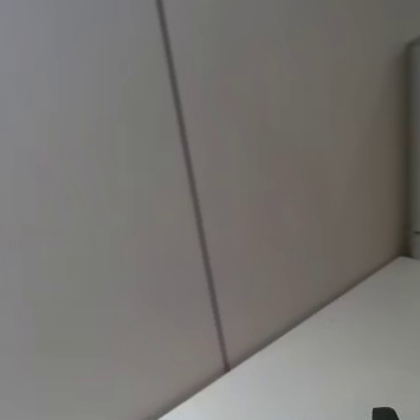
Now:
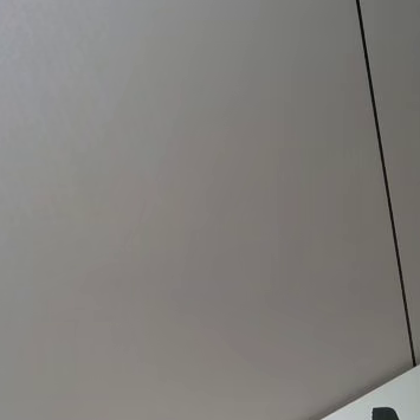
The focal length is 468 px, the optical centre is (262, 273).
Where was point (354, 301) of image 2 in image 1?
[161, 310]
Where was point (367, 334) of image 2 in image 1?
[176, 344]
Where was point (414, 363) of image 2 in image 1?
[227, 368]
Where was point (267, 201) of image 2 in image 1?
[57, 203]
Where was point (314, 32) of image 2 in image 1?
[111, 16]
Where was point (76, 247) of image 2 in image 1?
out of view
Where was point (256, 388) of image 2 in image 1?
[47, 416]
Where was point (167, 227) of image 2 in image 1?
out of view
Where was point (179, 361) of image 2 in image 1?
out of view
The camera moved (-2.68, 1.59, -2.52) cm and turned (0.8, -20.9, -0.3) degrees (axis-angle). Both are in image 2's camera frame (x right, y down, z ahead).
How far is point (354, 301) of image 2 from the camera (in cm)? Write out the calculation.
In image 1: (161, 310)
Lens distortion: small
Corrected for the turn = (161, 310) rotated by (-0.8, 20.9, 0.3) degrees = (334, 316)
Disparity in x = 334 − 354 = -20 px
Pixels from centre = 334 − 262 = 72 px
Depth = (focal length × move right − pixels from centre × move ahead) / disparity = (468 × (-2.68) − 72 × (-2.52)) / (-20) = (-1254.24 − (-181.44)) / (-20) = -1072.8 / (-20) = 53.6 cm
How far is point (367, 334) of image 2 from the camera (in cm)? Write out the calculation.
In image 1: (176, 344)
Lens distortion: small
Corrected for the turn = (176, 344) rotated by (-0.8, 20.9, 0.3) degrees = (348, 351)
Disparity in x = 348 − 367 = -19 px
Pixels from centre = 348 − 262 = 86 px
Depth = (focal length × move right − pixels from centre × move ahead) / disparity = (468 × (-2.68) − 86 × (-2.52)) / (-19) = (-1254.24 − (-216.72)) / (-19) = -1037.52 / (-19) = 54.6 cm
